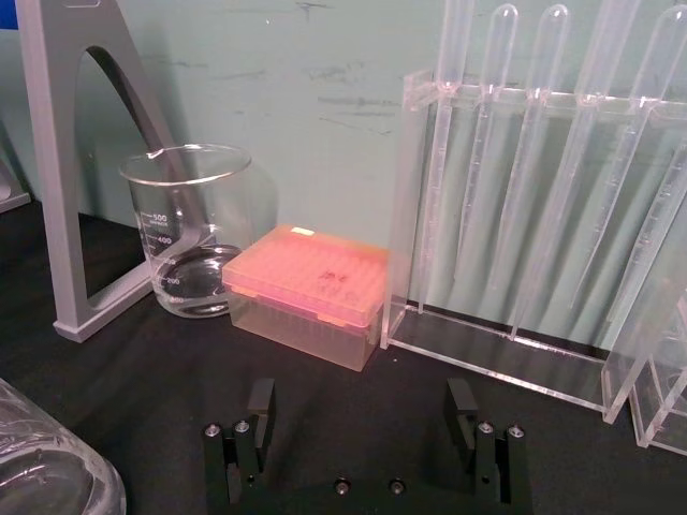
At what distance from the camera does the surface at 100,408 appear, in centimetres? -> About 26 centimetres from the camera.
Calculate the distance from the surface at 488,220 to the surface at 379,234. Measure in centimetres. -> I'd say 9 centimetres.
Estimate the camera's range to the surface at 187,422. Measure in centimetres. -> Estimated at 26 centimetres.
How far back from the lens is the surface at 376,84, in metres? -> It's about 0.29 metres away.
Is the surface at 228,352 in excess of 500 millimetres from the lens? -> no
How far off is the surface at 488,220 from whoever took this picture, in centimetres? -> The surface at 488,220 sits about 30 centimetres away.
